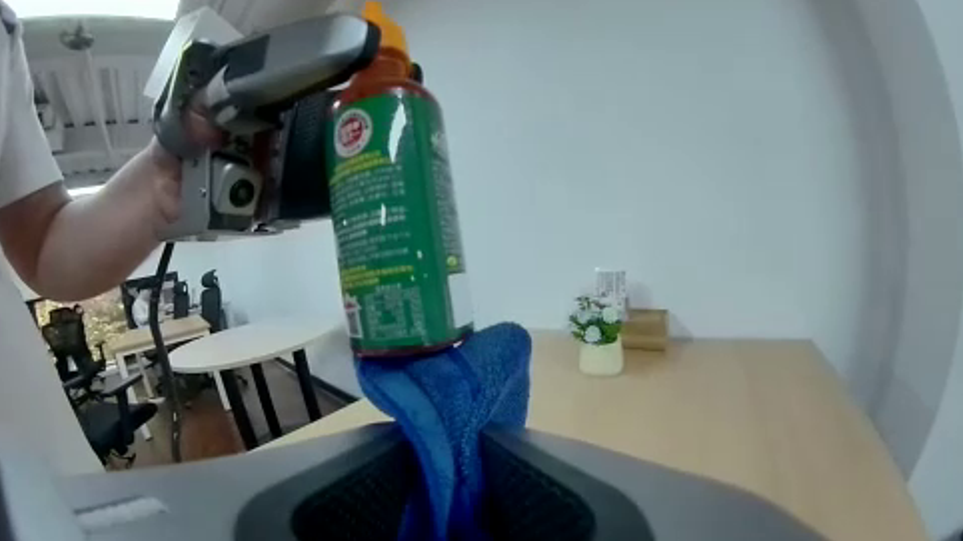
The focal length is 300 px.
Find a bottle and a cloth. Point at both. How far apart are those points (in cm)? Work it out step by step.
Bottle: at (392, 220), depth ≈ 10.0 cm
Cloth: at (442, 450), depth ≈ 9.1 cm
Offset in the image plane ≈ 7.8 cm
Depth offset = 10.0 - 9.1 = 0.9 cm
Straight-line distance = sqrt(offset in the image plane^2 + depth offset^2) = sqrt(7.8^2 + 0.9^2) = 7.9 cm
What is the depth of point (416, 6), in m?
1.095
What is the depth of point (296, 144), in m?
0.173
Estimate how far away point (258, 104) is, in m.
0.130
